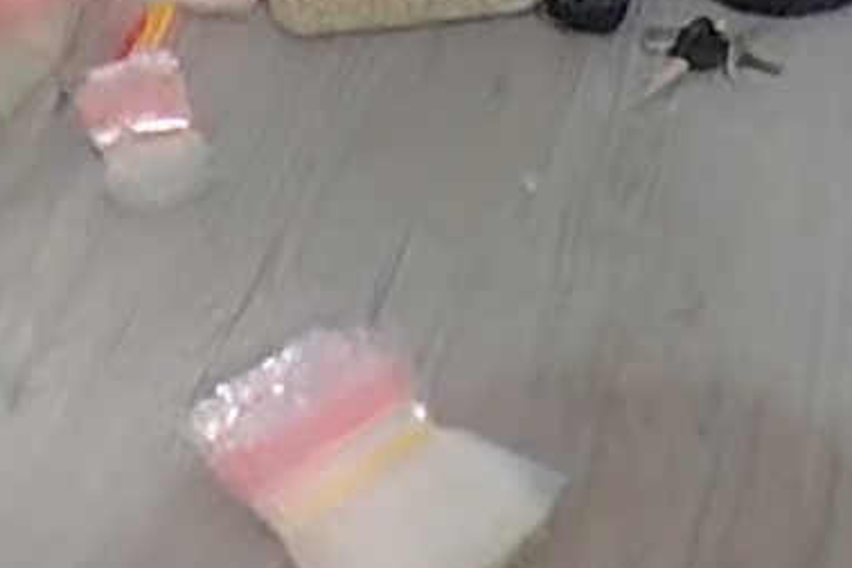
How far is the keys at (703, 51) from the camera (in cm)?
88.0
